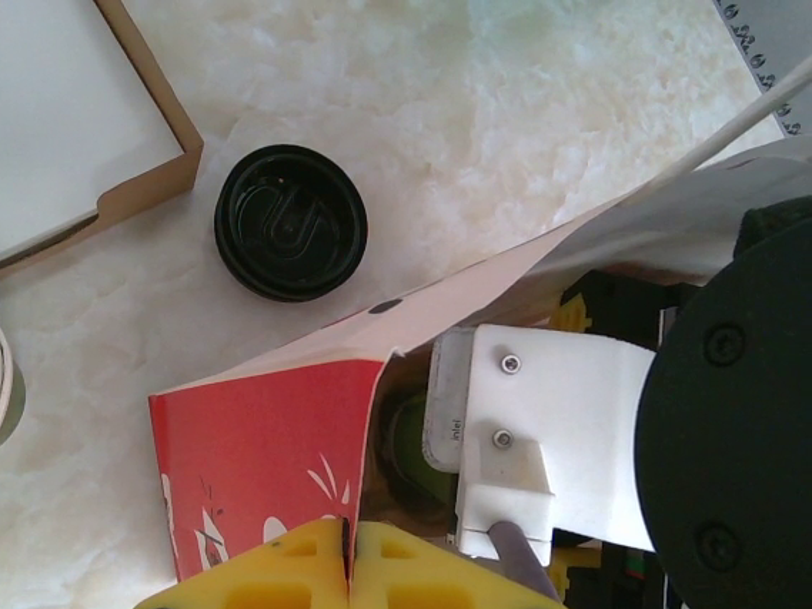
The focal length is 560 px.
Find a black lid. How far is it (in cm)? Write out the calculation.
Location: (290, 210)
Edge pixels: (290, 146), (290, 301)
Apparent span = 301 − 146 = 155 px
Actual span ≈ 9.1 cm
Depth = focal length × actual span ÷ apparent span = 560 × 9.1 ÷ 155 = 32.9 cm
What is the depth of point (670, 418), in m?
0.08
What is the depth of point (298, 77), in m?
0.37
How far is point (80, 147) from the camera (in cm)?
29.4
